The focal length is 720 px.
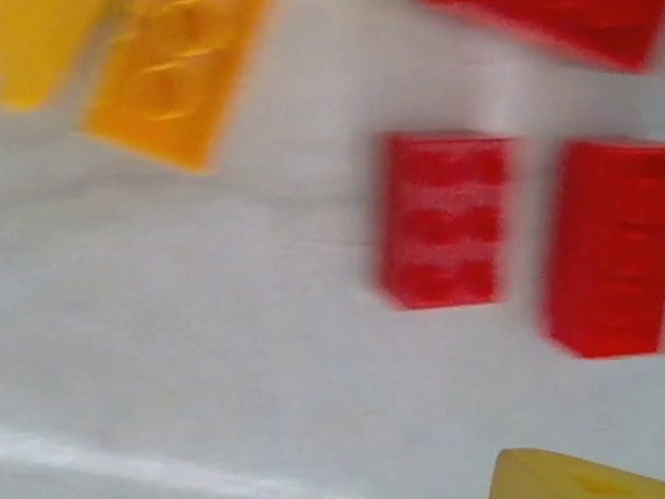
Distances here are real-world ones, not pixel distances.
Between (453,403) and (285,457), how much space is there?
2.30 inches

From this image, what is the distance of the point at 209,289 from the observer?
20.4 cm

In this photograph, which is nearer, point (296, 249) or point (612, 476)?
point (612, 476)

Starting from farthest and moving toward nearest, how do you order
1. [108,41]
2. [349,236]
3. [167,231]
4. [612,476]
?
1. [349,236]
2. [167,231]
3. [108,41]
4. [612,476]

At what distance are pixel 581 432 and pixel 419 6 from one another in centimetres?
16.0

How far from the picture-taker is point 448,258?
8.02 inches

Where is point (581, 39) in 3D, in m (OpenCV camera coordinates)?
(0.065, -0.056, 0.197)

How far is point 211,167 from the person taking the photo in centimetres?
19.3

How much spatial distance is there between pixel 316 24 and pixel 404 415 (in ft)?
0.415

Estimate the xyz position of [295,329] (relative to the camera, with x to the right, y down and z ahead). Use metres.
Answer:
(-0.012, 0.024, 0.217)

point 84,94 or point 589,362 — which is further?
point 589,362

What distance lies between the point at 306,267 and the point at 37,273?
0.076m

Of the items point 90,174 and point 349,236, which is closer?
point 90,174

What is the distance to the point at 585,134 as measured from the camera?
23.2cm

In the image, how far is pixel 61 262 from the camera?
0.611 feet

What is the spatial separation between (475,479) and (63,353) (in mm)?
148

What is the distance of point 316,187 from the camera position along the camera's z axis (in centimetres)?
20.6

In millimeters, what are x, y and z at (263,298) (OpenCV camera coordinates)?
(-20, 14, 210)

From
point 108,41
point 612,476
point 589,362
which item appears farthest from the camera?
point 589,362

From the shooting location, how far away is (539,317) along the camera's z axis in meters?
0.247

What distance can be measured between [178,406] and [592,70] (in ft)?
0.526

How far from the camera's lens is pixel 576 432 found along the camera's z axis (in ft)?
0.878

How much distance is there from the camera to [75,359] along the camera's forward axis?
0.196 metres
